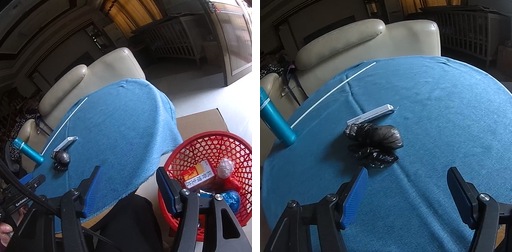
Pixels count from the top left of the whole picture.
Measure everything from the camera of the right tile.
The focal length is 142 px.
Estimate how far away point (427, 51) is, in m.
0.768
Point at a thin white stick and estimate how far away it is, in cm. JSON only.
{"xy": [334, 90], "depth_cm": 54.0}
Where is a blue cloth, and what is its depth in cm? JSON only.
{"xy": [453, 117], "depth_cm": 30.4}
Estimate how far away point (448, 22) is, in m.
1.636
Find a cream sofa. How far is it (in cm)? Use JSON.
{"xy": [365, 41], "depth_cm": 61.2}
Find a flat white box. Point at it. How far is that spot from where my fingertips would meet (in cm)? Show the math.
Where the fingertips would meet: pixel (406, 169), depth ≈ 13.1 cm
Flat white box: pixel (372, 116), depth ≈ 30.5 cm
Ahead = object depth - fingertip depth = 30.5 - 13.1 = 17.4 cm
Right of the fingertips ≈ -7.5 cm
Down from the fingertips ≈ -7.1 cm
Straight-line distance = sqrt(ahead^2 + right^2 + down^2) = sqrt(17.4^2 + (-7.5)^2 + (-7.1)^2) = 20.2 cm
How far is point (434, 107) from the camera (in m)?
0.337
